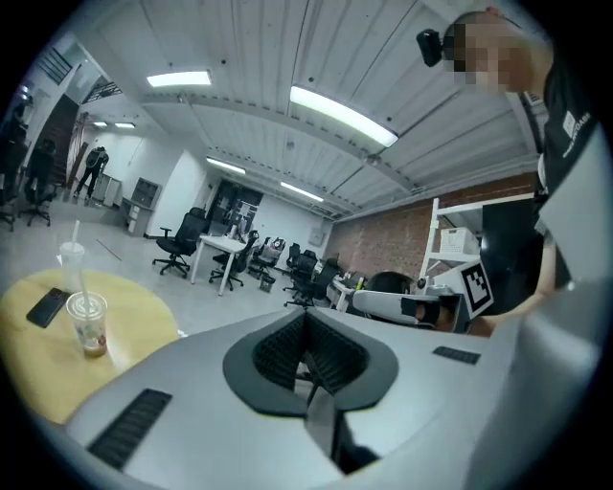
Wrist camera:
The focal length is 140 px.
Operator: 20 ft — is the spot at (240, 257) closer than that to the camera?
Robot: Yes.
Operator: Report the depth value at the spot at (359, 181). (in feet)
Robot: 9.7
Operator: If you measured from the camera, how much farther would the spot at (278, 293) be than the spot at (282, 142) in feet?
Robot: 1.9
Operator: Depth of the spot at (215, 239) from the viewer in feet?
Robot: 6.9
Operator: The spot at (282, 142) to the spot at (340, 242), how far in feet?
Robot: 10.6
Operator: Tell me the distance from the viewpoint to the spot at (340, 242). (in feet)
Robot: 14.7
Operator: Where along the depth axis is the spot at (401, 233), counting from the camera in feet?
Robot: 7.4
